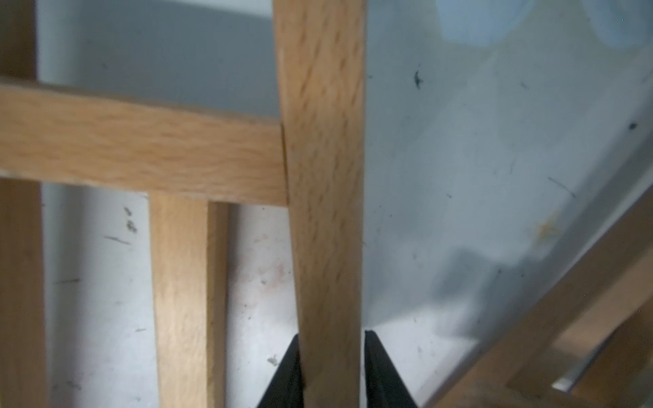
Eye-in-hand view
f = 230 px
1. pointing at the pale wood board at (71, 138): required horizontal and vertical move
(Unit: cm) No need to be exact.
Left: 6 centimeters / up: 8 centimeters
2. How far away from the viewer does the pale wood board at (71, 138) sit, in cm? No need to be exact.
Approximately 5 centimeters
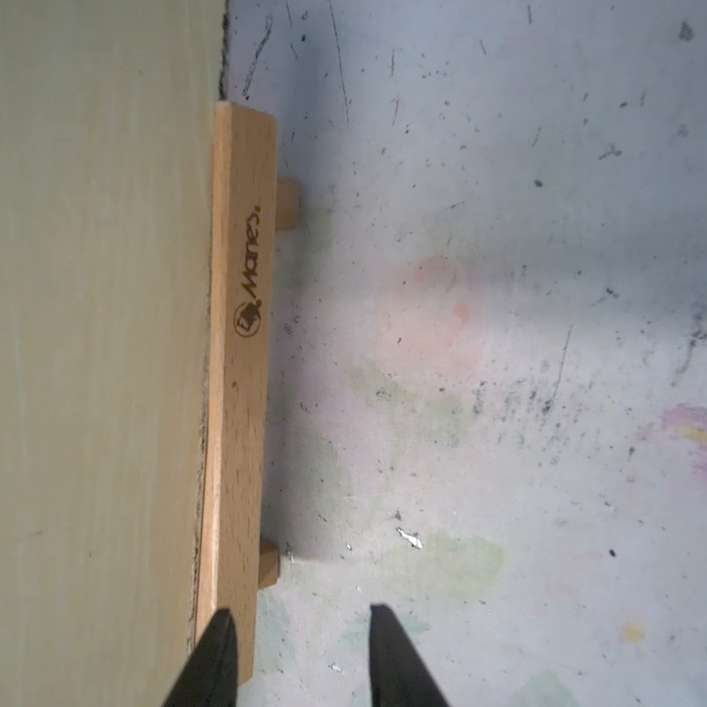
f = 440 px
3. pointing at the pale wood board at (243, 218): required horizontal and vertical move
(Unit: cm) No need to be exact.
Left: 2 centimeters / up: 7 centimeters
4. How far away from the viewer does the pale wood board at (243, 218) sit, in cm? No need to be exact.
Approximately 14 centimeters
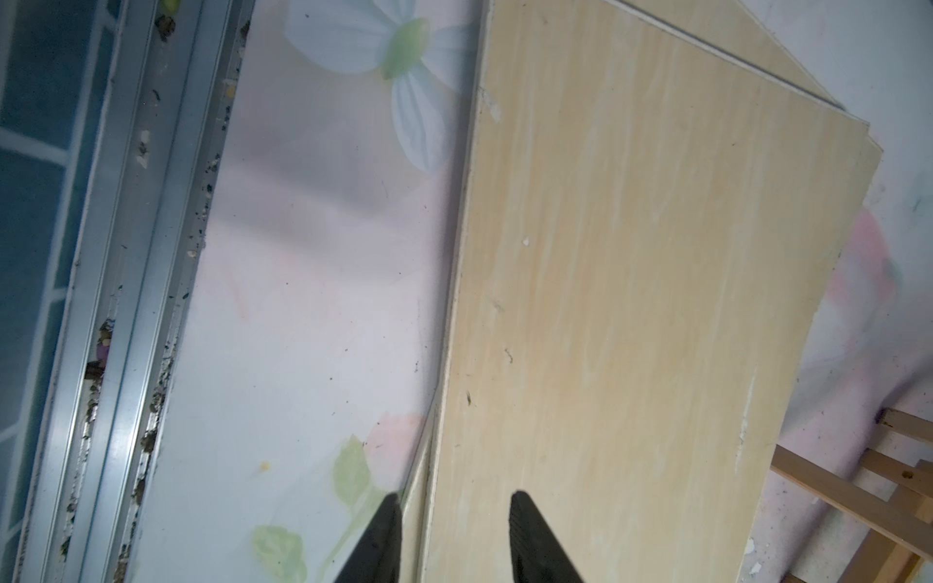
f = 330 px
5. pointing at the board at (668, 183): required horizontal and vertical move
(Unit: cm) No need to be exact.
Right: 14 centimeters / up: 6 centimeters
6. How far away from the viewer does the board at (668, 183) sit, in cm? No need to be exact.
Approximately 21 centimeters
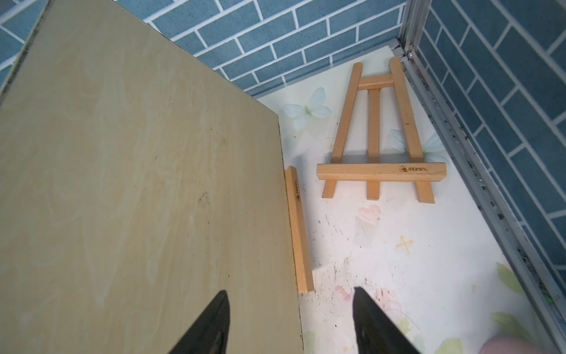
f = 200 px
7. How far away from the viewer does the easel at (419, 172) sit, in cm? No need to be exact.
Approximately 30 centimeters
